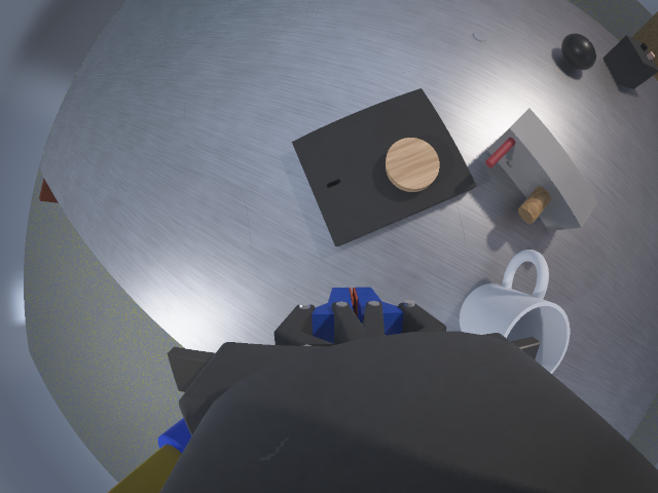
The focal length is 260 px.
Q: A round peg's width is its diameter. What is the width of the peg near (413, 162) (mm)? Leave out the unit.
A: 49
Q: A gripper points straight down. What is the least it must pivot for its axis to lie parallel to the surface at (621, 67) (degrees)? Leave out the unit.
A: 0
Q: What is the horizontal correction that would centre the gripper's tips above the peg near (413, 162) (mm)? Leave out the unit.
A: 117
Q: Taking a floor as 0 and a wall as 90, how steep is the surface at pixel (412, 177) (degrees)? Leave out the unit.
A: 0
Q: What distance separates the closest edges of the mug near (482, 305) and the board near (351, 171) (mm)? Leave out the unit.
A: 74
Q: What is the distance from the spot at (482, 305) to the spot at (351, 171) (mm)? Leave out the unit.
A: 171
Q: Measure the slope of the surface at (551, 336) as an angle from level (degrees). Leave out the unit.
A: 90
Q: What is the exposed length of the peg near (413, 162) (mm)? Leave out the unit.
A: 14
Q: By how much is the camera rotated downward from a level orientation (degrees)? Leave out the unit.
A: 79
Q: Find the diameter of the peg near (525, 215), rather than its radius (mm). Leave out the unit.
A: 20
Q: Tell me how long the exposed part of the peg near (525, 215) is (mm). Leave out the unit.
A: 33
